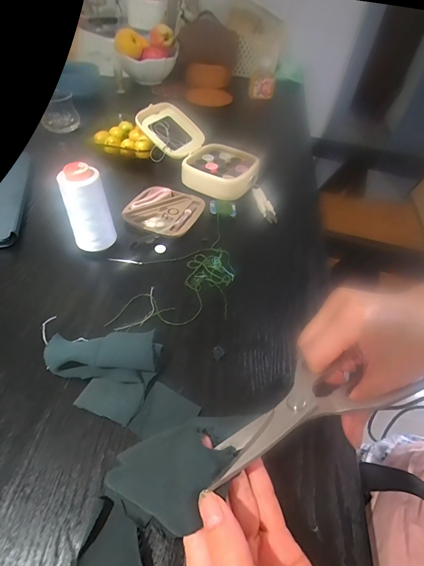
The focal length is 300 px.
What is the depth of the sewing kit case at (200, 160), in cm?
56.1
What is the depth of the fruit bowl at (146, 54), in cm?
89.7
